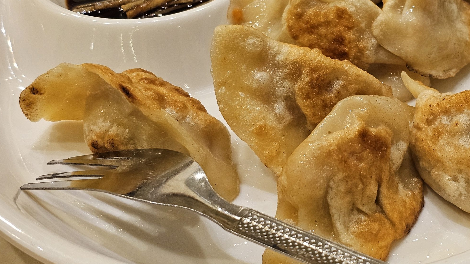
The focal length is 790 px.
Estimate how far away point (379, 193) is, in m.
0.252
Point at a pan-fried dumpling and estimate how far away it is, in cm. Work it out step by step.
Location: (134, 116)
Edge pixels: (35, 80), (231, 151)
Apparent span = sqrt((231 - 35)^2 + (151 - 80)^2) = 208 px
True span: about 7.2 cm
Distance from the camera = focal length * true span / apparent span = 790 * 7.2 / 208 = 27.3 cm
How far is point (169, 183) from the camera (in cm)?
24.3
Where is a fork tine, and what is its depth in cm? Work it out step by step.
Location: (96, 160)
Edge pixels: (47, 162), (134, 157)
Apparent span = sqrt((134 - 47)^2 + (162 - 157)^2) = 87 px
True span: about 2.8 cm
Distance from the camera = focal length * true span / apparent span = 790 * 2.8 / 87 = 25.4 cm
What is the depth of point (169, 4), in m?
0.342
